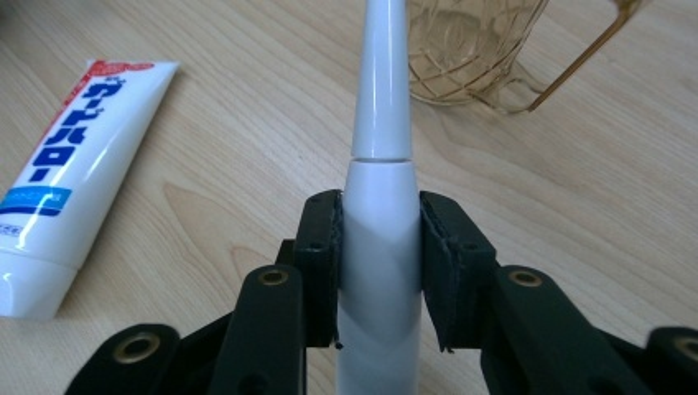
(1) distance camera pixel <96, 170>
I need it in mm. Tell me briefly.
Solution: Close to 179mm.
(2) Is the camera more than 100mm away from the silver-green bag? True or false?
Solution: I can't find the silver-green bag in this picture.
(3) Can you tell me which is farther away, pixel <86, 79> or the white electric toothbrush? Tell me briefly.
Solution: I think pixel <86, 79>.
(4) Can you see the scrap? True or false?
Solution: False.
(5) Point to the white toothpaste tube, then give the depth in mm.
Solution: <79, 165>, 173mm
